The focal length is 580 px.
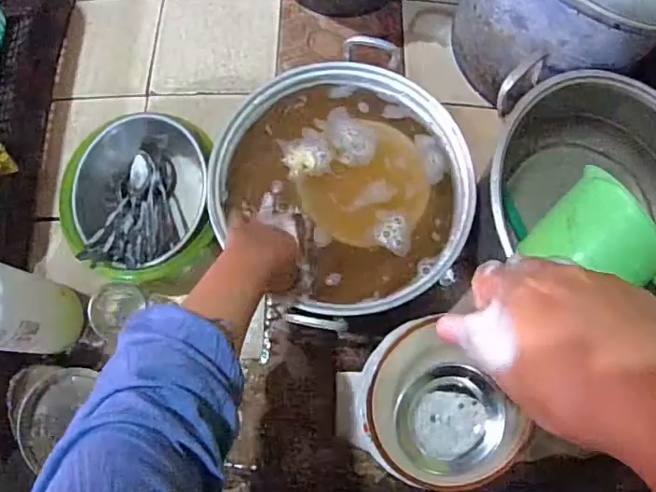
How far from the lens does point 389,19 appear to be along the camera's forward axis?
88.9cm

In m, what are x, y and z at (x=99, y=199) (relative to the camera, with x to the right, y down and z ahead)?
(-0.304, -0.065, 0.725)

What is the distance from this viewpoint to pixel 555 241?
52.5 cm

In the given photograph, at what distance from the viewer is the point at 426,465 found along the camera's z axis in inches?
24.71

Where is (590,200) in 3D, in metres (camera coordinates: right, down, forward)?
(0.256, -0.048, 0.519)

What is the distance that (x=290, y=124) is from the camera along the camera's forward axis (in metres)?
0.673

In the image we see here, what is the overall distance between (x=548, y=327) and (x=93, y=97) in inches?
32.23

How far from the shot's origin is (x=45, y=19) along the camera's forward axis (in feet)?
2.717

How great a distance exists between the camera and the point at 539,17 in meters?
0.623

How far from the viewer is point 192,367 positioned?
372 mm

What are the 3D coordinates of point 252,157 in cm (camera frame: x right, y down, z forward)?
(-8.8, -10.5, 66.6)

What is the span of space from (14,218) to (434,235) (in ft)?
1.870

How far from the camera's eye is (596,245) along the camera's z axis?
0.501 m

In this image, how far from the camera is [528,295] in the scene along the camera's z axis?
0.794 feet
